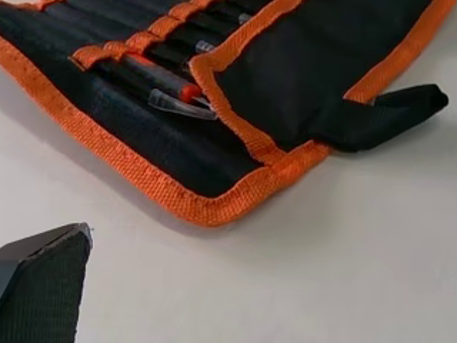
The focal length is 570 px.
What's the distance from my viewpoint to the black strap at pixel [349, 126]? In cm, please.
Roughly 20.0 centimeters from the viewpoint.
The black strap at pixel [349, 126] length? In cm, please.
It measures roughly 5.1 centimeters.
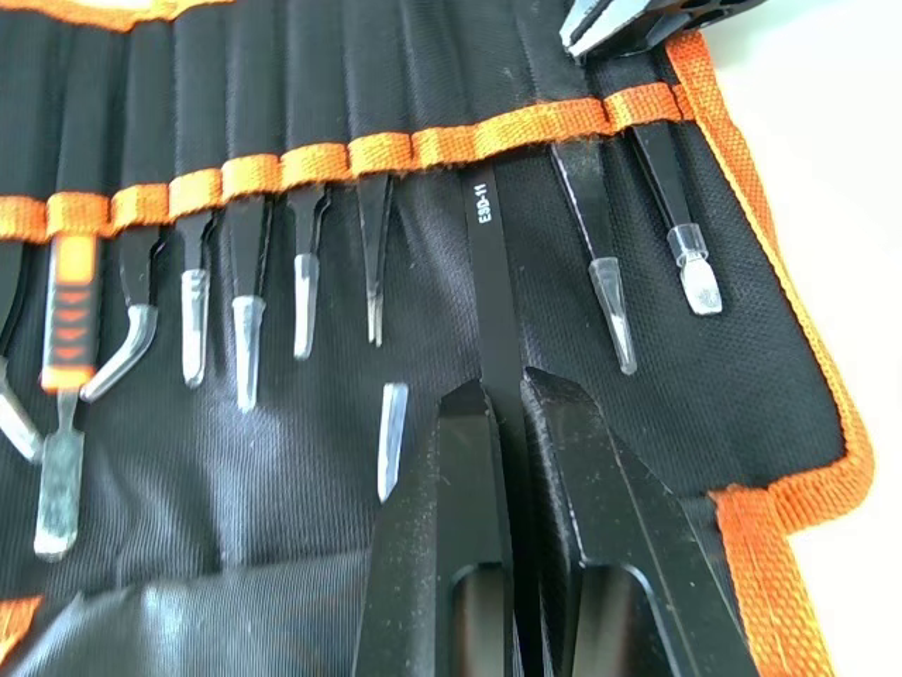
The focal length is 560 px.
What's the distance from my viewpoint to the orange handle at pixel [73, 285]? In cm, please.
Roughly 12.5 centimeters from the viewpoint.
